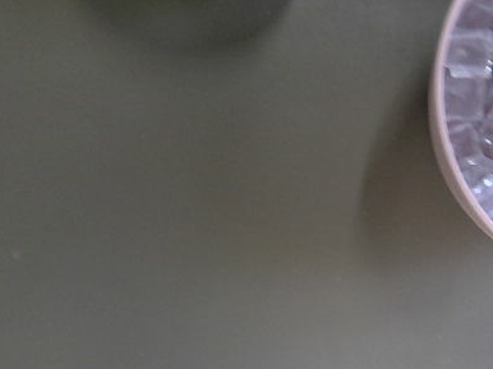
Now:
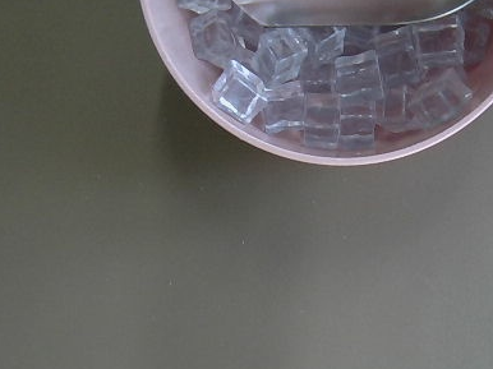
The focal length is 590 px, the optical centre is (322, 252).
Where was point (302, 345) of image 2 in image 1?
out of view
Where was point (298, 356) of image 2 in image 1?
out of view
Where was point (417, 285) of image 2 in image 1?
out of view
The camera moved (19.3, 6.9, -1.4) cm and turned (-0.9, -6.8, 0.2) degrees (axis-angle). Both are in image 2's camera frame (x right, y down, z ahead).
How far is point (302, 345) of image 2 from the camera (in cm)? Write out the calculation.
Match in image 1: out of view, so can't triangulate
Depth ≈ 38.0 cm
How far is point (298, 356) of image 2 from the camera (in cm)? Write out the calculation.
Match in image 1: out of view, so can't triangulate
Depth ≈ 38.1 cm
